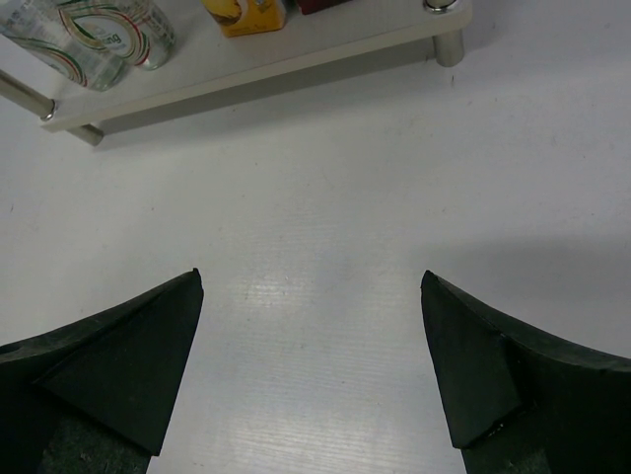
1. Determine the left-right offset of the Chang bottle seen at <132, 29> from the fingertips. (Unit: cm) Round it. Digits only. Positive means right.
-18
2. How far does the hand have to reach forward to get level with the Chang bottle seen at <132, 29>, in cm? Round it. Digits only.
30
